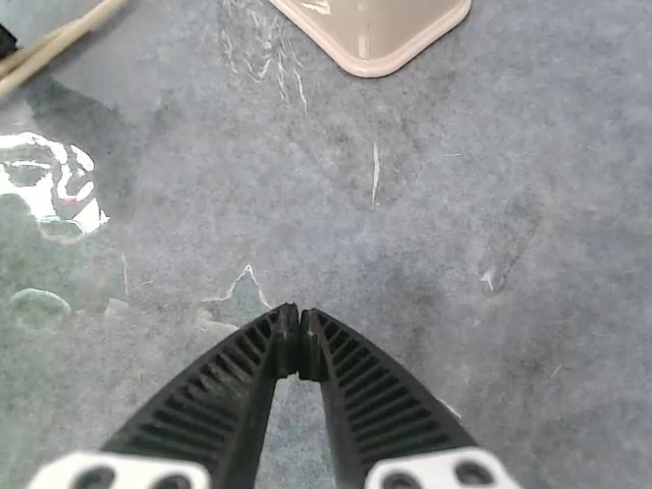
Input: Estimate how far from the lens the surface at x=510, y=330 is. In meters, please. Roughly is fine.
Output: 0.16 m
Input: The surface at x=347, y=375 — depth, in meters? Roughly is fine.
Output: 0.10 m
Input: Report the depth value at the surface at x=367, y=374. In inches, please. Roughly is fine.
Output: 4 in
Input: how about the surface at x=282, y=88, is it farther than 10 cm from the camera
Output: Yep
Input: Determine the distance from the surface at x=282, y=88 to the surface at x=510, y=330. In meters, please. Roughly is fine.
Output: 0.14 m
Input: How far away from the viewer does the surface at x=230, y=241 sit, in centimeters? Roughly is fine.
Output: 19 cm
